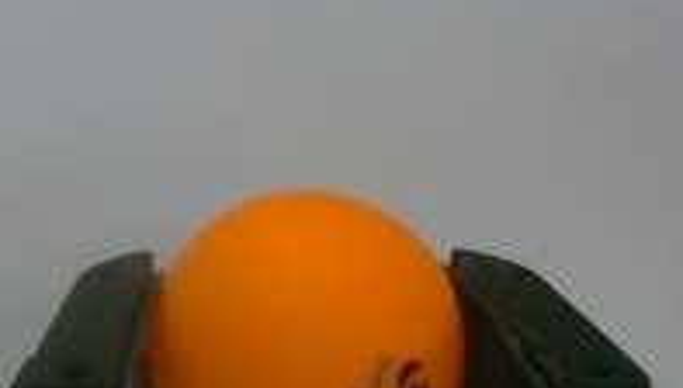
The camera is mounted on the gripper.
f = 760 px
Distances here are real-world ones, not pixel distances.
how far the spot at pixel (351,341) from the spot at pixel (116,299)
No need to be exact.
The real-world distance between the spot at pixel (351,341) and the spot at pixel (116,299) is approximately 3 cm.
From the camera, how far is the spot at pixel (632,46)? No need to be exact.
The camera's distance to the spot at pixel (632,46) comes out to 38 cm.
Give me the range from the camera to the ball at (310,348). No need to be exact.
The distance between the lens and the ball at (310,348) is 7 cm.
